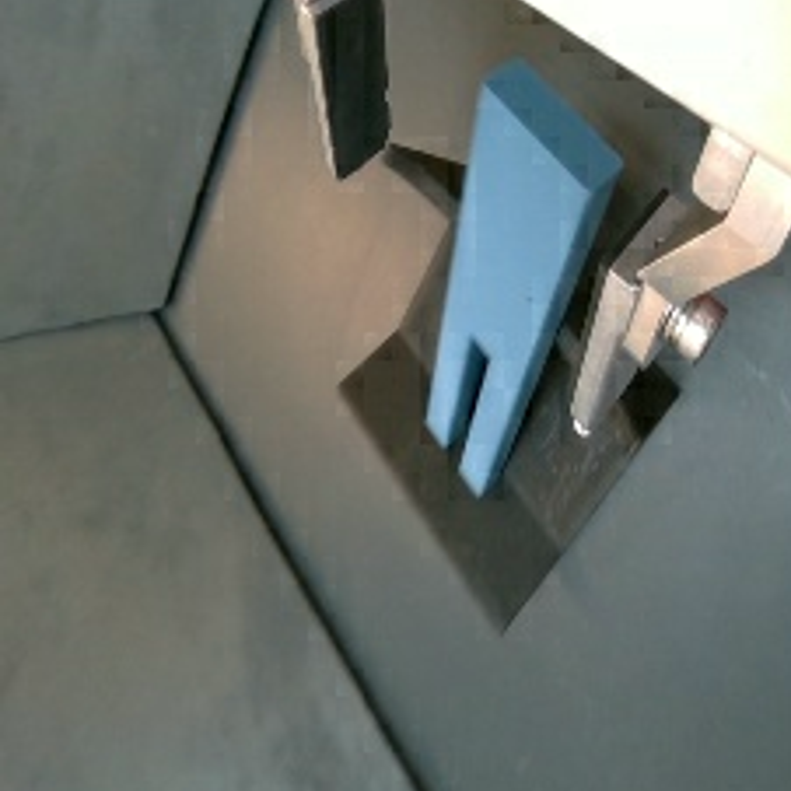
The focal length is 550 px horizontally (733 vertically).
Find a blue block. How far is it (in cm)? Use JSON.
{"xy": [540, 180], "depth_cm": 14.5}
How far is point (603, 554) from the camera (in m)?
0.251
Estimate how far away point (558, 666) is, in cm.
26.8
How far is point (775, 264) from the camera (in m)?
0.205
